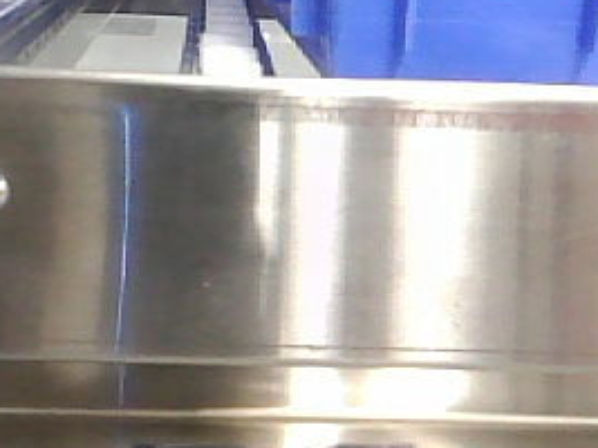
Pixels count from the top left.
1. Compute the depth difference, the surface at column 480, row 41 minus the surface at column 303, row 166. Answer in a sentence.
Along the optical axis, the surface at column 480, row 41 is offset behind the surface at column 303, row 166 by 7.0 cm.
2. Tell me the distance between the camera and the rail at column 269, row 260. Answer in a sentence.
The camera's distance to the rail at column 269, row 260 comes out to 25.6 cm.
3. I need to know if the surface at column 39, row 95 is closer than 49 cm to the camera.
Yes
4. What's the depth to the surface at column 363, row 164? Answer in a sentence.
Along the camera's viewing axis, the surface at column 363, row 164 is 25.0 cm out.
5. Depth estimate for the surface at column 14, row 258, please. Answer in a sentence.
From the viewpoint of this photo, the surface at column 14, row 258 is 24.9 cm away.
